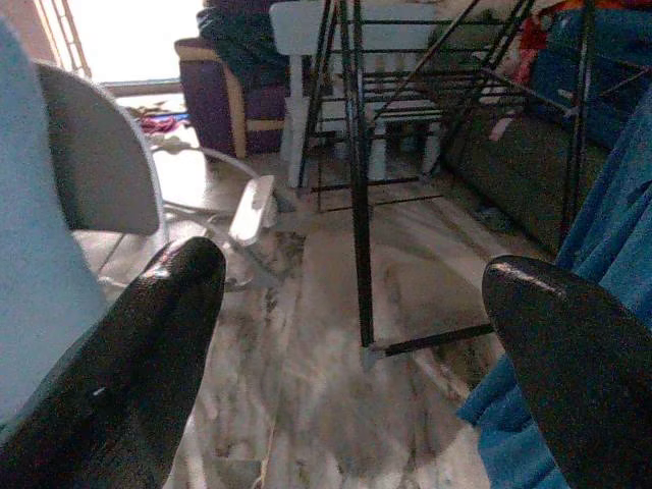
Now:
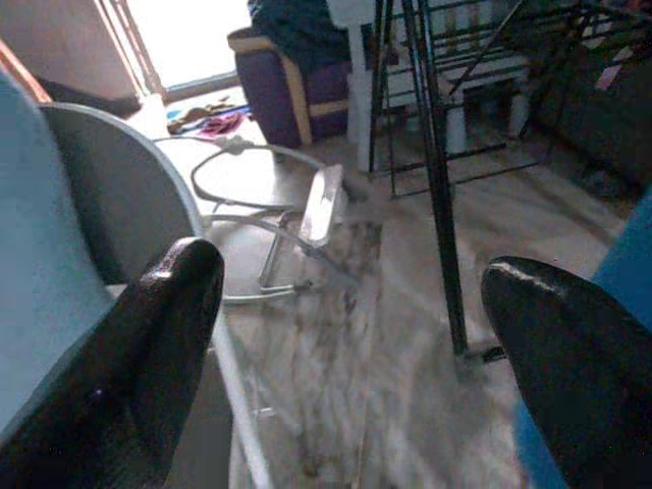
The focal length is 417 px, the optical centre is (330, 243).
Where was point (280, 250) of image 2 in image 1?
hidden
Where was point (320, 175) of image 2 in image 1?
[253, 183]
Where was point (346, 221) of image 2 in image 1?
[274, 228]
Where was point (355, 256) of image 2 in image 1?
[278, 261]
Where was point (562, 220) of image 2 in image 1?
[459, 245]
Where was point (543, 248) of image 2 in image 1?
[442, 266]
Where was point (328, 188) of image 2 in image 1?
[259, 195]
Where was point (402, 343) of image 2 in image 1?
[317, 339]
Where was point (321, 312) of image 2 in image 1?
[243, 308]
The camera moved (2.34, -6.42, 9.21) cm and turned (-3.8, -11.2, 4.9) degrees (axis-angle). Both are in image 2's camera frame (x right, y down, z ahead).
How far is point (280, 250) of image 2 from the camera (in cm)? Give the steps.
In image 1: hidden, so can't triangulate
Depth by eye ~ 124.9 cm
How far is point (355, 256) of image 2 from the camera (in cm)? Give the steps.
In image 1: (278, 261)
Lens distortion: small
Without the rotation = (278, 261) rotated by (3.8, 11.2, -4.9) degrees = (360, 234)
Disparity in y = 234 - 256 = -22 px
Pixels from centre = 234 - 243 = -9 px
Depth = (focal length * move down - pixels from centre * move ahead) / disparity = (417 * (-6.42) - (-9) * 9.21) / (-22) = (-2677.14 - (-82.89)) / (-22) = -2594.25 / (-22) = 117.9 cm
